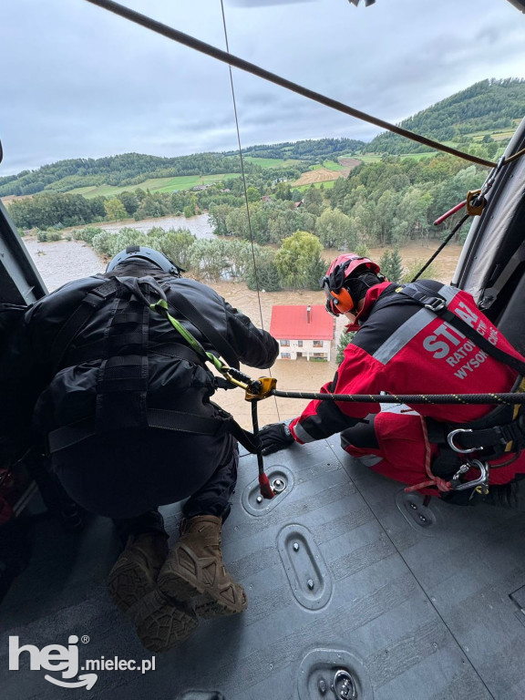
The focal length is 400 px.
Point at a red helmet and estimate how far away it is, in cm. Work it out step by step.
Position in the image: (339, 279)
Edges: (327, 310), (359, 255)
Span in the image = √((359 − 327)² + (310 − 255)²) = 64 px
Physical span ≈ 22.7 cm
Depth = focal length × physical span / span in the image = 400 × 22.7 / 64 = 141.9 cm
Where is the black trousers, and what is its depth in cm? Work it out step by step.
Position in the image: (149, 476)
Edges: (57, 476), (236, 474)
Span in the image = √((236 − 57)² + (476 − 474)²) = 179 px
Physical span ≈ 42.5 cm
Depth = focal length × physical span / span in the image = 400 × 42.5 / 179 = 95.0 cm
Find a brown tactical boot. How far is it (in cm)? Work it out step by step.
Position in the image: (147, 596)
Edges: (128, 540), (169, 648)
Span in the image = √((169 − 128)² + (648 − 540)²) = 116 px
Physical span ≈ 29.8 cm
Depth = focal length × physical span / span in the image = 400 × 29.8 / 116 = 102.8 cm
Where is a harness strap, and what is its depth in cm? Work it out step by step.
Position in the image: (163, 423)
Edges: (50, 432), (258, 437)
Span in the image = √((258 − 50)² + (437 − 432)²) = 208 px
Physical span ≈ 48.3 cm
Depth = focal length × physical span / span in the image = 400 × 48.3 / 208 = 92.9 cm
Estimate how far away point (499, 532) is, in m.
1.242
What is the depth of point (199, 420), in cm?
96.7
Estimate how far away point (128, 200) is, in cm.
187.3
